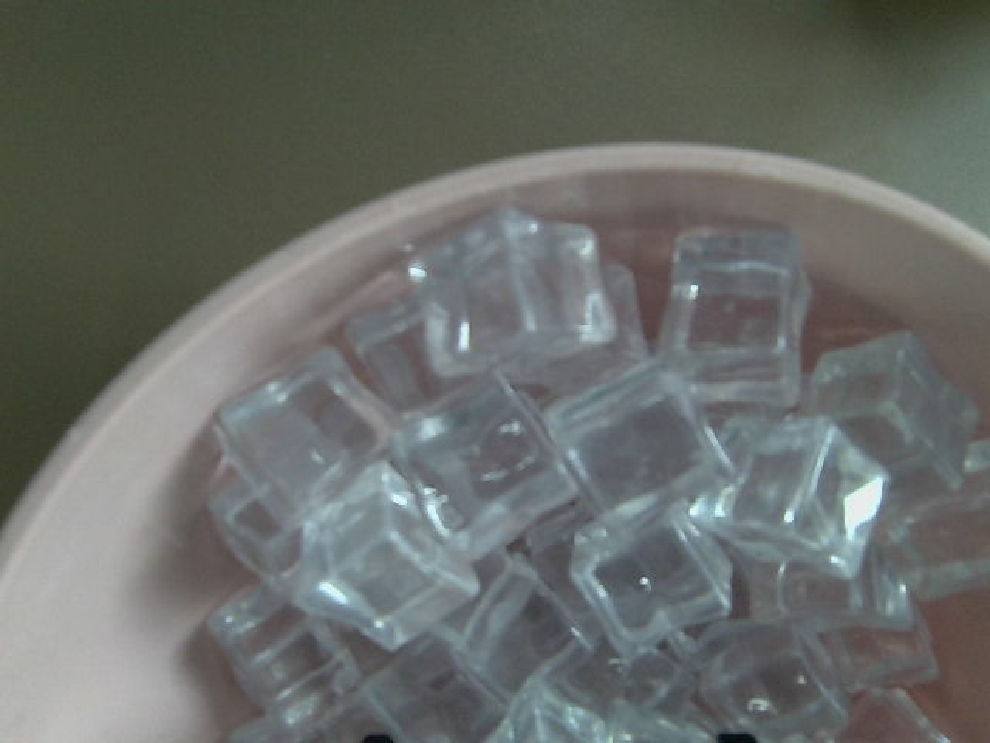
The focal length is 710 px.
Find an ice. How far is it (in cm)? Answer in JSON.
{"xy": [720, 263], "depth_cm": 12.5}
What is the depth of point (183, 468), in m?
0.119
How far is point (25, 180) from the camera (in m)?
0.175
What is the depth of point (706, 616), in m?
0.139
